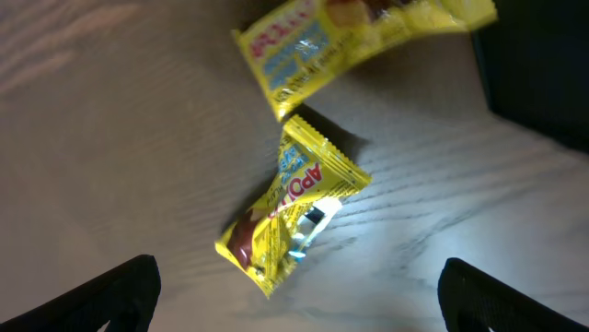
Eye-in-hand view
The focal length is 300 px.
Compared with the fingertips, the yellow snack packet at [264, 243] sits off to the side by 17 mm left.
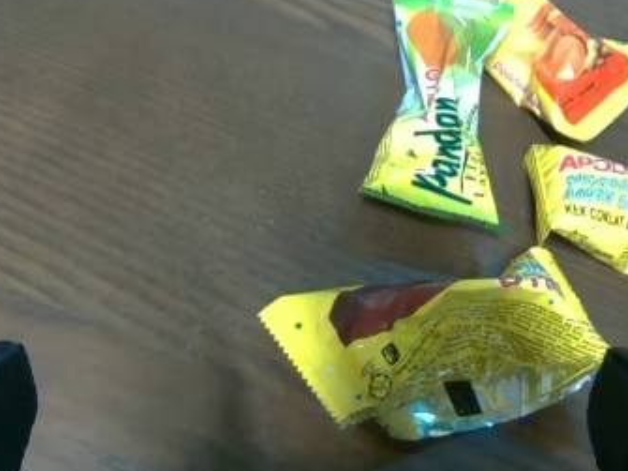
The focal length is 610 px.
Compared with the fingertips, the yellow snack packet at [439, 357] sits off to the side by 40 mm right.
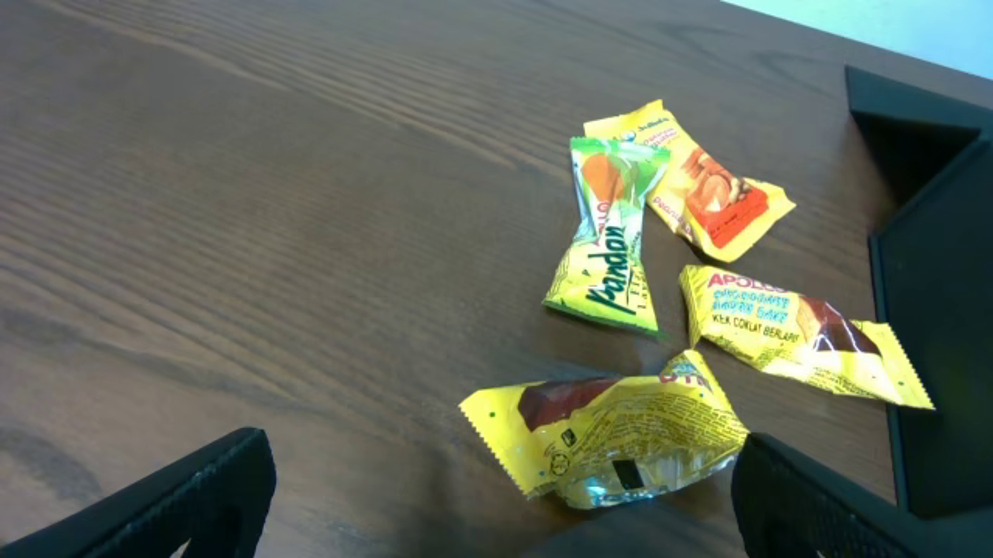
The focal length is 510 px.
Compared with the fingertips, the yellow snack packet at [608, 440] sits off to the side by 40 mm right.
